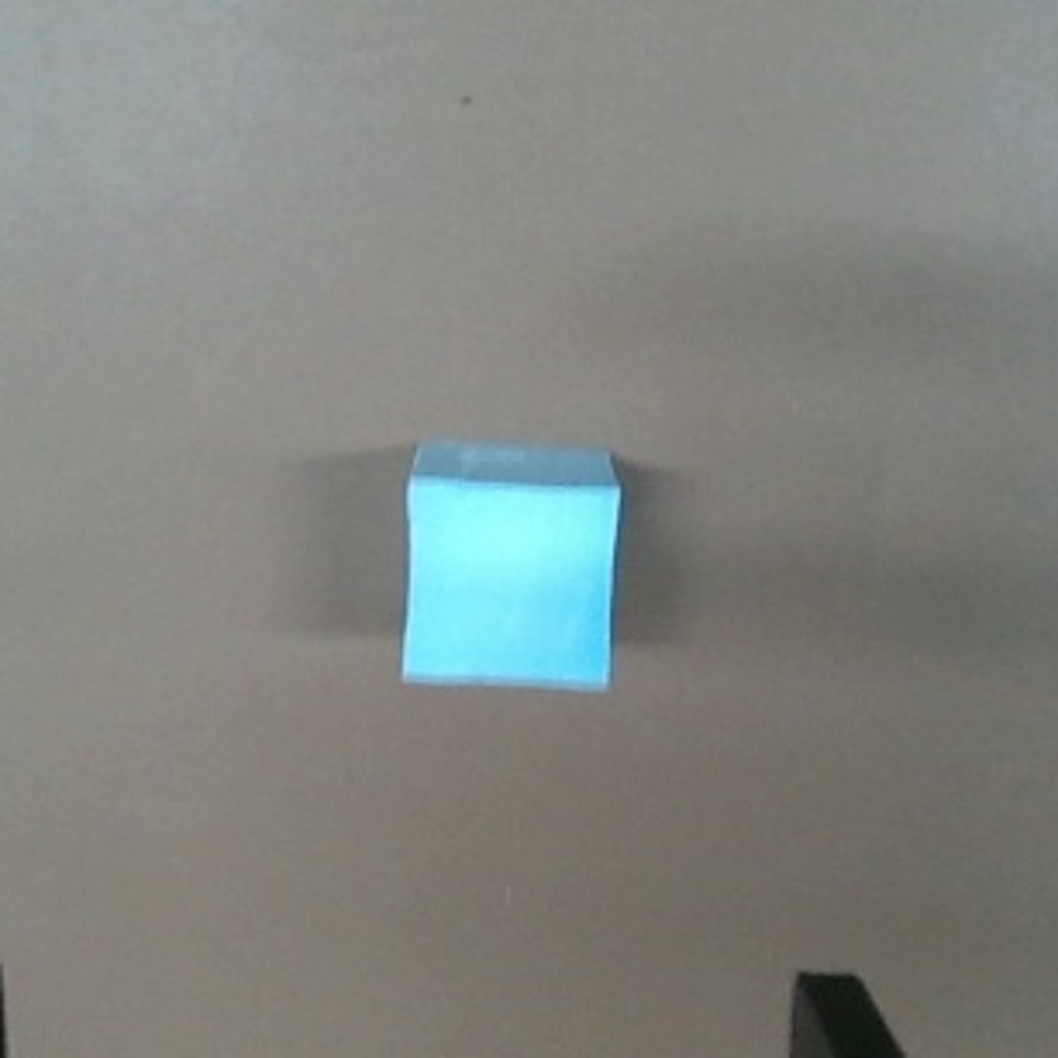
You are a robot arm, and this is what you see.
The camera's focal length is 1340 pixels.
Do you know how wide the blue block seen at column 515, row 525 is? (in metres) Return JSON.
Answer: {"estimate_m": 0.056}
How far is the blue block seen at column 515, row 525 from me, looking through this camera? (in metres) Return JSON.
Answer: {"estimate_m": 0.375}
